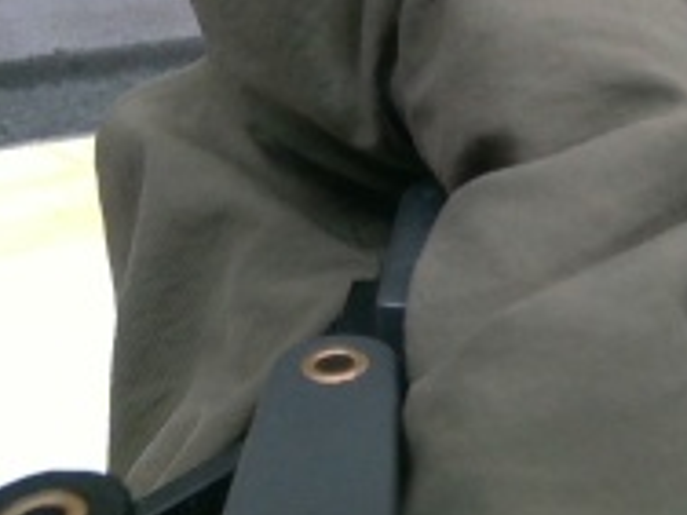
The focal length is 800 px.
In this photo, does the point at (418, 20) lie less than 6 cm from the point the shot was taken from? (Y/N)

N

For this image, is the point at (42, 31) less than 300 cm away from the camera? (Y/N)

Y

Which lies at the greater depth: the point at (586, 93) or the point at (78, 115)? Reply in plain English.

My answer is the point at (78, 115).

